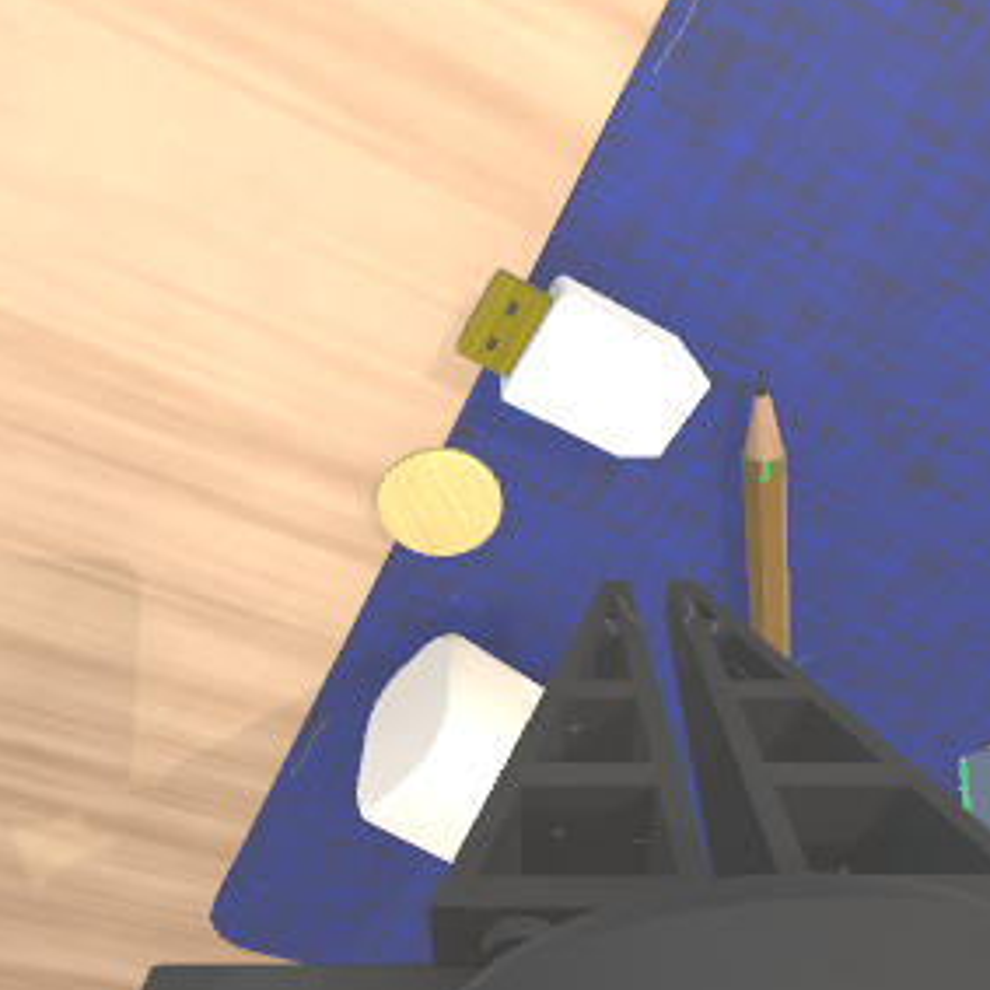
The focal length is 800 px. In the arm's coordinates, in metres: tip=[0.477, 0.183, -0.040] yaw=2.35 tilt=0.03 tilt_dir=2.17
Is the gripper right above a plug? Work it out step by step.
Plug: at (582, 365)
Where the gripper would land: (610, 463)
Gap right in the image ~ -0.007 m
Gap up in the image ~ 0.023 m
Image right, in the arm's axes = (cos(yaw), sin(yaw)) = (cos(2.35), sin(2.35)) = (-0.703, 0.711)
Image up, in the arm's axes = (-sin(yaw), cos(yaw)) = (-0.711, -0.703)
Move = gap right * image right + gap up * image up = -0.007 * (-0.703, 0.711) + 0.023 * (-0.711, -0.703) = (-0.011, -0.021) m
New position = tip + move = (0.477, 0.183) + (-0.011, -0.021) = (0.466, 0.162) m
Distance to move = sqrt((-0.011)**2 + (-0.021)**2) = 0.024 m
Lined up (within 0.02 m)? 0.024 >= 0.02, so no
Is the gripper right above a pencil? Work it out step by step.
Pencil: at (767, 522)
Where the gripper would land: (610, 463)
Gap right in the image ~ 0.026 m
Gap up in the image ~ -0.009 m
Image right, in the arm's axes = (cos(yaw), sin(yaw)) = (cos(2.35), sin(2.35)) = (-0.703, 0.711)
Image up, in the arm's axes = (-sin(yaw), cos(yaw)) = (-0.711, -0.703)
Move = gap right * image right + gap up * image up = 0.026 * (-0.703, 0.711) + (-0.009) * (-0.711, -0.703) = (-0.012, 0.025) m
New position = tip + move = (0.477, 0.183) + (-0.012, 0.025) = (0.465, 0.208) m
Distance to move = sqrt((-0.012)**2 + 0.025**2) = 0.028 m
Lined up (within 0.02 m)? 0.028 >= 0.02, so no
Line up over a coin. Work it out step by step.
Coin: at (439, 501)
Where the gripper would land: (610, 463)
Gap right in the image ~ -0.030 m
Gap up in the image ~ -0.007 m
Image right, in the arm's axes = (cos(yaw), sin(yaw)) = (cos(2.35), sin(2.35)) = (-0.703, 0.711)
Image up, in the arm's axes = (-sin(yaw), cos(yaw)) = (-0.711, -0.703)
Move = gap right * image right + gap up * image up = -0.030 * (-0.703, 0.711) + (-0.007) * (-0.711, -0.703) = (0.026, -0.016) m
New position = tip + move = (0.477, 0.183) + (0.026, -0.016) = (0.503, 0.167) m
Distance to move = sqrt(0.026**2 + (-0.016)**2) = 0.031 m
Already lined up (within 0.02 m)? 0.031 >= 0.02, so no
